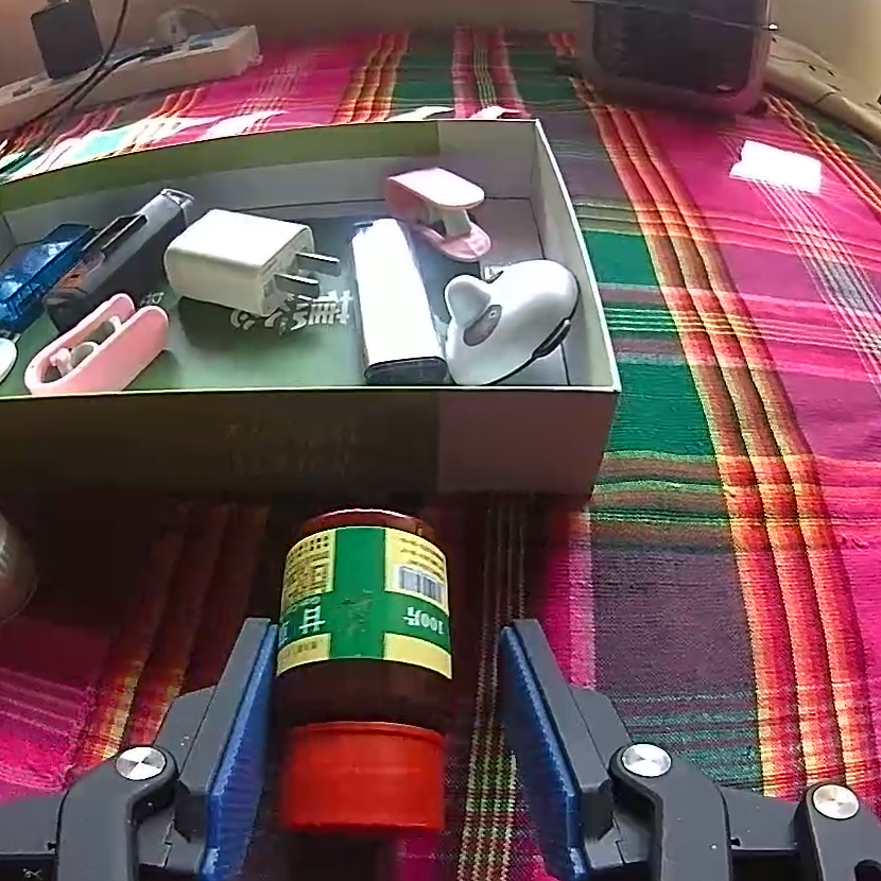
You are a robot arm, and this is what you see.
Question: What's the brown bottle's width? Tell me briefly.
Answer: The brown bottle: about 1.1 inches.

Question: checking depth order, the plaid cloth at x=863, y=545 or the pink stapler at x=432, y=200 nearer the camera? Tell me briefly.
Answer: The plaid cloth, by the look of it.

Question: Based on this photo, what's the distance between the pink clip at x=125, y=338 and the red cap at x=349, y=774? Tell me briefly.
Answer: About 5.7 inches apart.

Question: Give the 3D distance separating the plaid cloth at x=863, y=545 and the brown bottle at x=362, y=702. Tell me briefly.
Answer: Somewhere around 5.3 inches.

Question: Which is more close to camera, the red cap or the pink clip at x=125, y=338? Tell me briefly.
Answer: The red cap is nearer the lens.

